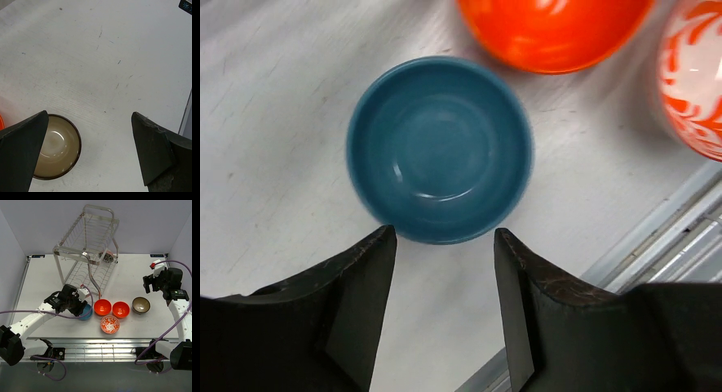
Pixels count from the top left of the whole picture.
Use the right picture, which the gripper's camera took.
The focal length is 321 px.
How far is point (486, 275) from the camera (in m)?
0.266
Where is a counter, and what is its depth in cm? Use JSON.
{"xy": [274, 163], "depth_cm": 24.1}
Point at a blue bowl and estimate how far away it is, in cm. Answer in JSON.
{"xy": [439, 149], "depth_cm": 23.6}
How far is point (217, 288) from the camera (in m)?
0.265
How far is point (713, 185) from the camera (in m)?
0.254
